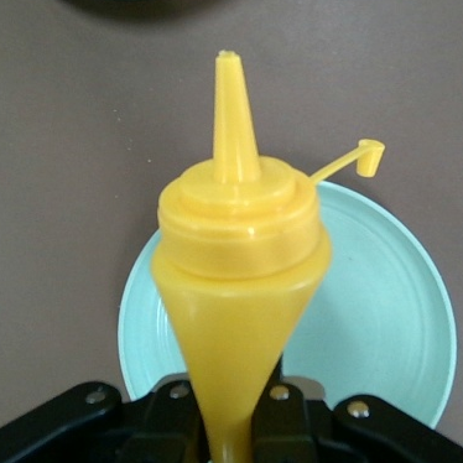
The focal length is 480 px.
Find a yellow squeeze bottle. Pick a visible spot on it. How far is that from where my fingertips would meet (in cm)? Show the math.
Where the fingertips would meet: pixel (255, 358), depth ≈ 16.4 cm
Yellow squeeze bottle: pixel (240, 259), depth ≈ 9.0 cm
Forward = object depth - fingertip depth = 9.0 - 16.4 = -7.4 cm
Right of the fingertips ≈ 0.2 cm
Down from the fingertips ≈ -4.6 cm
Distance = √(forward² + right² + down²) = √((-7.4)² + 0.2² + (-4.6)²) = 8.7 cm
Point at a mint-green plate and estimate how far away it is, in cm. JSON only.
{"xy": [375, 333], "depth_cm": 29.5}
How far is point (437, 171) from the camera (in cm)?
29.4
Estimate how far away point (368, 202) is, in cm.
26.9
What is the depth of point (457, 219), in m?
0.294
